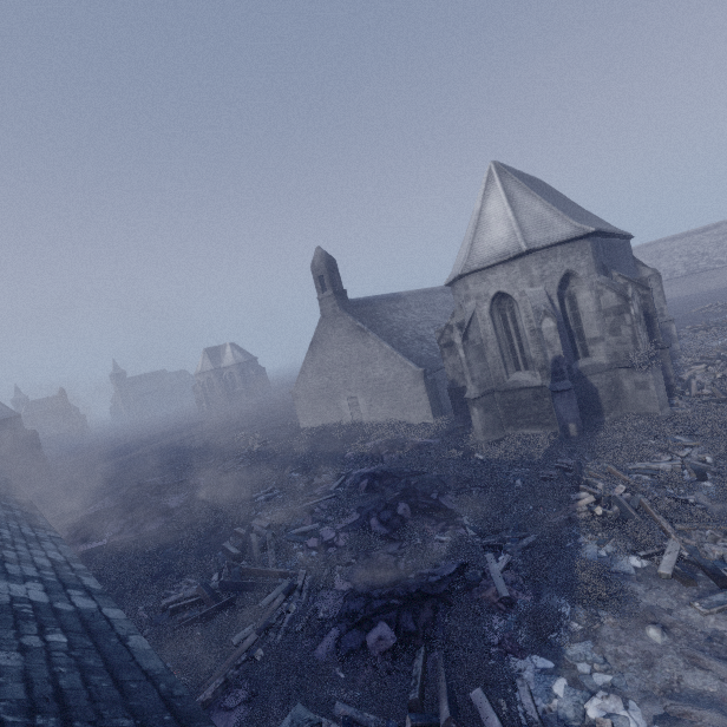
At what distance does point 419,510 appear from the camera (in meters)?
12.0

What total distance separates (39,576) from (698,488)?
46.8 feet

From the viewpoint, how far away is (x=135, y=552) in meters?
14.7

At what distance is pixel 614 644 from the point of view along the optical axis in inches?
248

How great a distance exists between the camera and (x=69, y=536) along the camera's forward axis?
18704 millimetres

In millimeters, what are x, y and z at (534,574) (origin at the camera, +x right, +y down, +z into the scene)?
(3670, 4536, 8226)

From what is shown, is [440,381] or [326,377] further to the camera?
[326,377]

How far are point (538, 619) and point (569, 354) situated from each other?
35.0 feet

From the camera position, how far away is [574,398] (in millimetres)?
13865

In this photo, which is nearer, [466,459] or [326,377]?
[466,459]

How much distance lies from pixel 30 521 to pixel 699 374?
86.6ft

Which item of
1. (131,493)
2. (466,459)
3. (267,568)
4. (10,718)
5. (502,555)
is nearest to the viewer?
(10,718)

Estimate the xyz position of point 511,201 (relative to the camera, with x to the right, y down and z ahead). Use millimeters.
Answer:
(6296, -6903, 16038)

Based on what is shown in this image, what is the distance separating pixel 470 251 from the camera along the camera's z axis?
54.2ft

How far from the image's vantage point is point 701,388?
15798 millimetres

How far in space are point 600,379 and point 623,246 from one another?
972cm

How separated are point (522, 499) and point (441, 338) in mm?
9979

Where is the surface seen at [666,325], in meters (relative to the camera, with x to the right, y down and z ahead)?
(17.50, -2.22, 21.99)

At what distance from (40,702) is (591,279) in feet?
57.9

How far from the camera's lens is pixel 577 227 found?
49.3ft

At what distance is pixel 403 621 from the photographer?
729cm

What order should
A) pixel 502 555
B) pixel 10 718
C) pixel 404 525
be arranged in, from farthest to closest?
pixel 404 525 > pixel 502 555 > pixel 10 718

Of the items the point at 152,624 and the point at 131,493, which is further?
the point at 131,493
